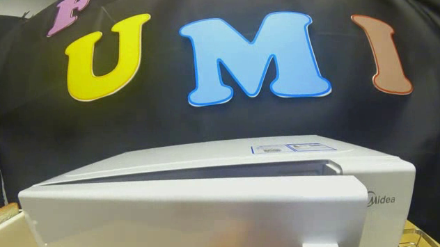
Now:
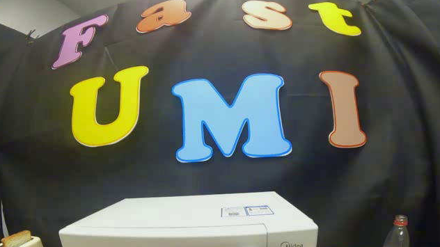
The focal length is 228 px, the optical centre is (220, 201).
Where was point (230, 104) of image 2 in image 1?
[250, 41]
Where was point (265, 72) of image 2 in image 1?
[289, 10]
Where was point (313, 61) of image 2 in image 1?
[341, 4]
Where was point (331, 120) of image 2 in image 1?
[371, 62]
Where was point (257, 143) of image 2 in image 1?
[288, 81]
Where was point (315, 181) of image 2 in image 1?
[361, 130]
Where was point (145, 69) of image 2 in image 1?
[146, 16]
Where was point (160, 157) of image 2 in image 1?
[169, 104]
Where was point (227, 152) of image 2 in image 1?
[251, 91]
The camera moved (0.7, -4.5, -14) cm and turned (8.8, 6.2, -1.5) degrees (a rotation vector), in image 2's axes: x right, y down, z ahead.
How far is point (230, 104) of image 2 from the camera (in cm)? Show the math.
Match in image 1: (250, 41)
Lens distortion: too large to triangulate
Depth by eye ≈ 64.2 cm
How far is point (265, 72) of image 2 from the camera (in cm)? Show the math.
Match in image 1: (289, 10)
Lens distortion: too large to triangulate
Depth by eye ≈ 60.7 cm
